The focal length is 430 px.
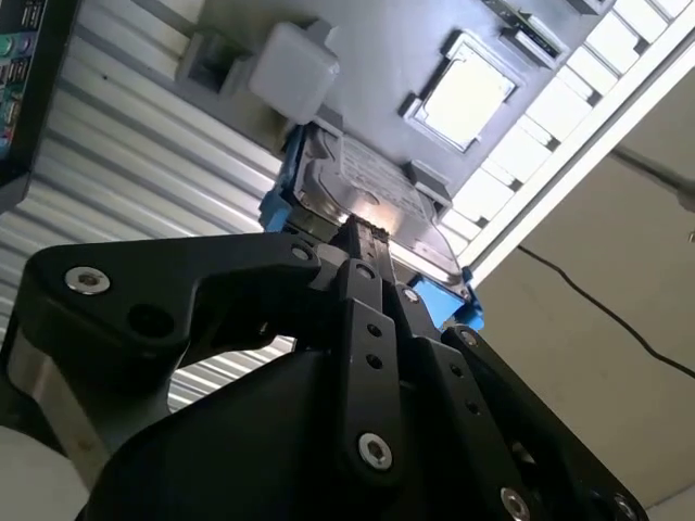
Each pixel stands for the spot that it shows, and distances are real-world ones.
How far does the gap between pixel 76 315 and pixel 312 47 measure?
0.13 metres

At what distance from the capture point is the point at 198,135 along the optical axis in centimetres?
31.5

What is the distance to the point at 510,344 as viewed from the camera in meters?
1.44

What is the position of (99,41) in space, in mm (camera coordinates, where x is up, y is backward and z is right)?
(144, -283, -164)

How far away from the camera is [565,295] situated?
1.32 meters

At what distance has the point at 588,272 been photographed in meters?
1.28

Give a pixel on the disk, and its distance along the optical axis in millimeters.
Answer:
[375, 189], 233 millimeters

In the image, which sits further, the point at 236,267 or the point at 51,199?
the point at 51,199

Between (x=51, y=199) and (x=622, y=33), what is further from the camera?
(x=51, y=199)

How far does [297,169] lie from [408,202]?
80mm

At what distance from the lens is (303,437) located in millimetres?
70

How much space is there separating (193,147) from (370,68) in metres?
0.14

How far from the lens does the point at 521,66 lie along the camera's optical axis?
0.28 meters

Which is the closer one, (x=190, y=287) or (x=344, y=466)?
(x=344, y=466)

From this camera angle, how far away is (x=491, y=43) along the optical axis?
0.902ft

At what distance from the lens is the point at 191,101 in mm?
302

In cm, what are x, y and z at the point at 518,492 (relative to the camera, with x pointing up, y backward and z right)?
(-3.8, -6.9, 2.8)

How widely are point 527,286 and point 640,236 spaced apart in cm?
33.5
